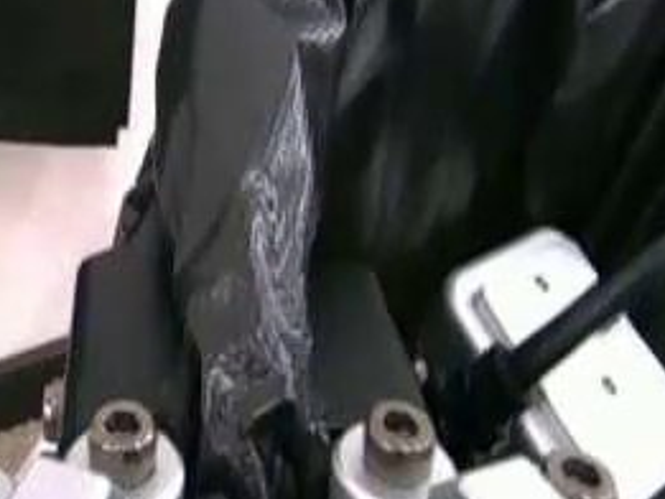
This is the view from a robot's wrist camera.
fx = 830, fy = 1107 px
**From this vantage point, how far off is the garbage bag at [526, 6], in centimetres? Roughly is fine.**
Somewhere near 16 cm.

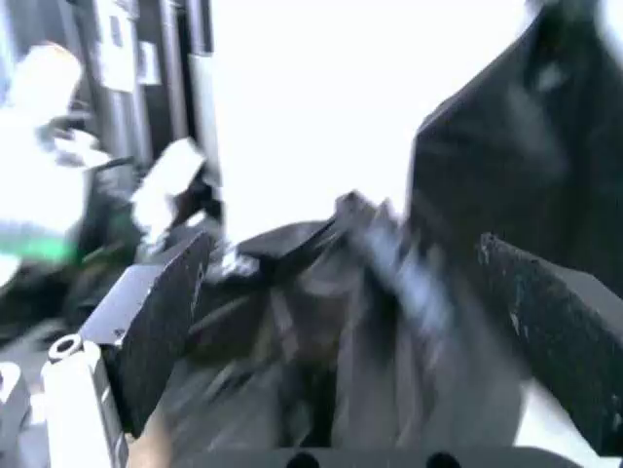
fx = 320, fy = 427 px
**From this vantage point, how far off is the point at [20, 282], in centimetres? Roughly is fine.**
Somewhere near 78 cm.

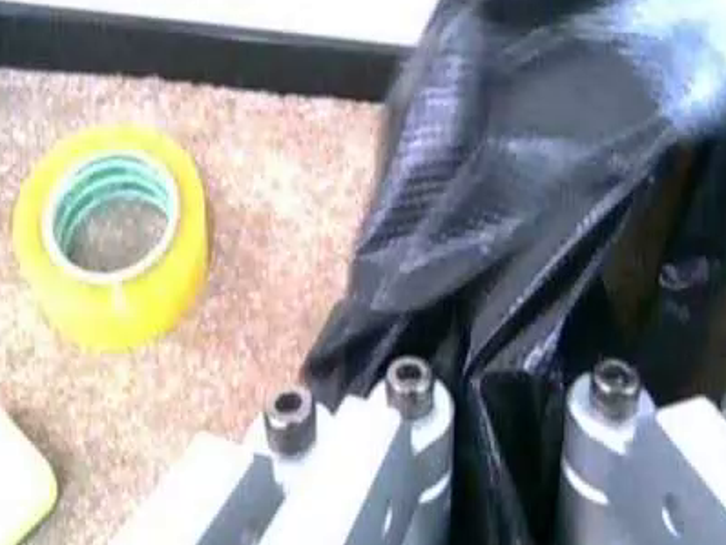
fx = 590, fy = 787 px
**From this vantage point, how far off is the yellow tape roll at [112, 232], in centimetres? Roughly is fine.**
Somewhere near 46 cm.

